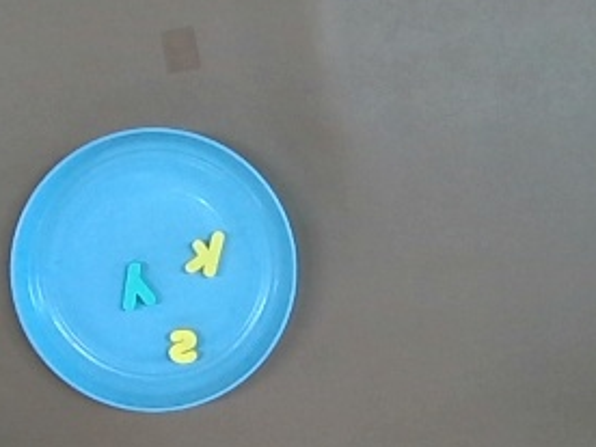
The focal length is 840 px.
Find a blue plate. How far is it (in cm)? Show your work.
Position in the image: (137, 195)
Endpoints: (11, 269), (296, 269)
Span in the image = 296 - 11 = 285 px
Physical span ≈ 19.8 cm
Distance = focal length × physical span / span in the image = 840 × 19.8 / 285 = 58.4 cm
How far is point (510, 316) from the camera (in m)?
0.614
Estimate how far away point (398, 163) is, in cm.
60.4
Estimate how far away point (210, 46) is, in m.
0.593
